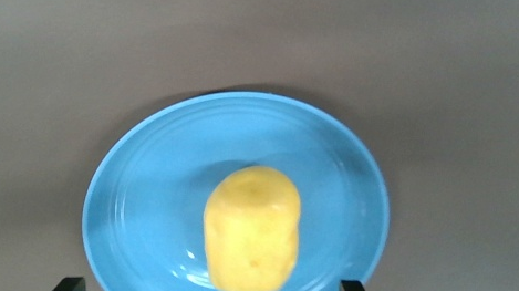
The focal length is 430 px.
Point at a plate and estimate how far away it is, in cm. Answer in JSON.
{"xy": [152, 184], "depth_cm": 28.3}
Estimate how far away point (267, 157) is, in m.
0.283
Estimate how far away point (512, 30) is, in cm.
26.4
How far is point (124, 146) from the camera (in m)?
0.260
